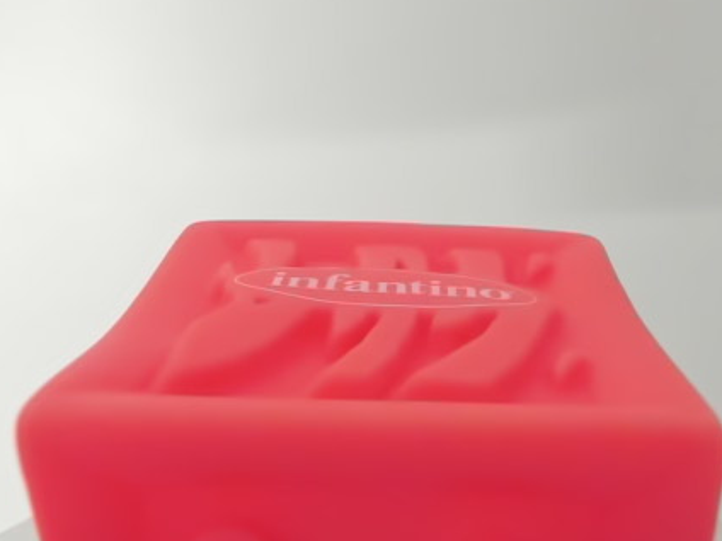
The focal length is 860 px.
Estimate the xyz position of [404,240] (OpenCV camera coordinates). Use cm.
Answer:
(0.5, -0.4, 10.4)

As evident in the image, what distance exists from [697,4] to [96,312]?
18.0cm

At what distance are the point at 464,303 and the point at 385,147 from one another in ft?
0.471

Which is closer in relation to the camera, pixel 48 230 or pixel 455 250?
pixel 455 250

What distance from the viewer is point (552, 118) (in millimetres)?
223

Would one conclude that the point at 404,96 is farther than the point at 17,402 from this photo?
No

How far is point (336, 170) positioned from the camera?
230mm

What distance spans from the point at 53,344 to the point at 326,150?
9.6 cm

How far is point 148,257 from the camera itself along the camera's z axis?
240 mm

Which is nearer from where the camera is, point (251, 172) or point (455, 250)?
point (455, 250)

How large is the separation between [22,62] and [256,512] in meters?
0.187

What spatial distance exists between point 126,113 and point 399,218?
7.7cm

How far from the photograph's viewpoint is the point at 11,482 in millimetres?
265

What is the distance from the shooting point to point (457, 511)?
0.071 metres

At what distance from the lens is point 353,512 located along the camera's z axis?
72 mm

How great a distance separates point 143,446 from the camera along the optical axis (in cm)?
7.1

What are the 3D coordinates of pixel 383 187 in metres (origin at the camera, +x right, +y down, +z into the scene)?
(0.006, -0.022, 0.231)

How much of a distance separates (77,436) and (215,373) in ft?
0.040

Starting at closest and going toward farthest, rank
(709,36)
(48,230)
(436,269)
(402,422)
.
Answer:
(402,422)
(436,269)
(709,36)
(48,230)

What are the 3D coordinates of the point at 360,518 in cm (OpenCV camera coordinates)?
(0.0, 2.0, 7.2)

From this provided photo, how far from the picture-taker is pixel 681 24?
0.214m

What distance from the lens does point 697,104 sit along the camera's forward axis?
0.721ft

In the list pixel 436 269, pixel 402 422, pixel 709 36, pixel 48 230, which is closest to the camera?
pixel 402 422
